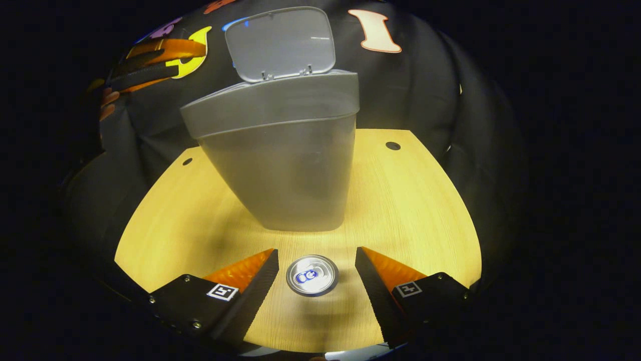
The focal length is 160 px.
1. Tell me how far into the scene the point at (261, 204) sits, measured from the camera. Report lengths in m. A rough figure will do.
0.23 m
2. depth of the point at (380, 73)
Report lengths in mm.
404 mm
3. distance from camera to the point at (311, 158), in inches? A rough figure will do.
6 in
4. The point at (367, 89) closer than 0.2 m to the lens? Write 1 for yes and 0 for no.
0
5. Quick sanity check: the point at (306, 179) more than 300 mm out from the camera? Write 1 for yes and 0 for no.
0
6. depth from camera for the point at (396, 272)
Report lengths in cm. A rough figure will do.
9 cm
